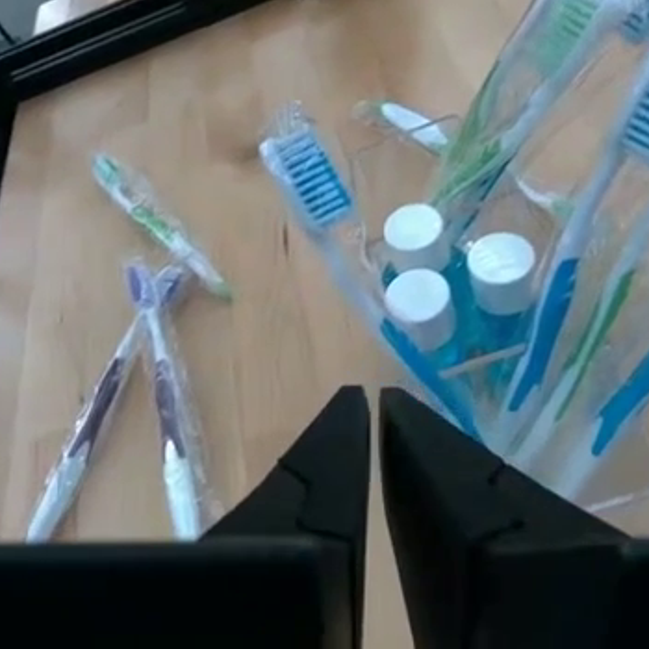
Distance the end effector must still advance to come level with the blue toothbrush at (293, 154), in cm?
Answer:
6.9 cm
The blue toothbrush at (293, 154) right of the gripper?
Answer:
no
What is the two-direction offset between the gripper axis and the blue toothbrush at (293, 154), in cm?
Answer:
left by 1.8 cm / up by 3.8 cm
